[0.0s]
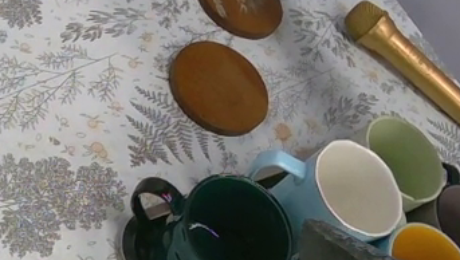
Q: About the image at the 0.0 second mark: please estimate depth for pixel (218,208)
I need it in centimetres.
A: 47 cm.
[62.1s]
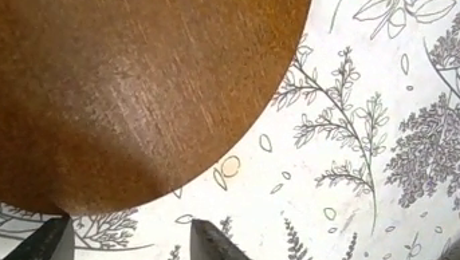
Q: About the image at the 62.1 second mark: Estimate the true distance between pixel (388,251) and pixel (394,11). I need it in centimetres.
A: 11 cm.
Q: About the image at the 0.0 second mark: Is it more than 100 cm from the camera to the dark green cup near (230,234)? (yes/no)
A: No.
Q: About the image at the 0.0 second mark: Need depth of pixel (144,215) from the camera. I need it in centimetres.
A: 45 cm.
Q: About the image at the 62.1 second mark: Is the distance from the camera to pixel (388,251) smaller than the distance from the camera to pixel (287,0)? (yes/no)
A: No.
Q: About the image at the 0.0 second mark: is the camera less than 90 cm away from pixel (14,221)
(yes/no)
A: Yes.
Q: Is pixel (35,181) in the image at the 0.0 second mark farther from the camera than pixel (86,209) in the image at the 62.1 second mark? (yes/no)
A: Yes.
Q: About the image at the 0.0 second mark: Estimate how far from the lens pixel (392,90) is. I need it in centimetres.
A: 76 cm.
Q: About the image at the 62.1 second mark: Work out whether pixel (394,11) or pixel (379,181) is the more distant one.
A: Pixel (379,181).
